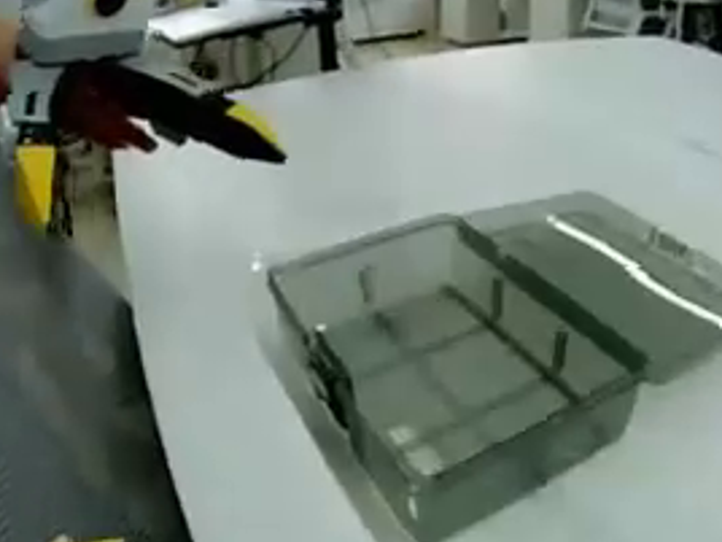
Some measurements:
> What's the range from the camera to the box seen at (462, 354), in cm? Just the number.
29.8
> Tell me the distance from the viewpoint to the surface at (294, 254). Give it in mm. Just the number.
408
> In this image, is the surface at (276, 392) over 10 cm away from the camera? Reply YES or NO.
YES.
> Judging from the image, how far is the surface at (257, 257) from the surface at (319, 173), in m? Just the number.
0.151
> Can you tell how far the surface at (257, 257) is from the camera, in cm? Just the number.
41.1
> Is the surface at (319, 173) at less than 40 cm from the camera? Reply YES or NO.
NO.
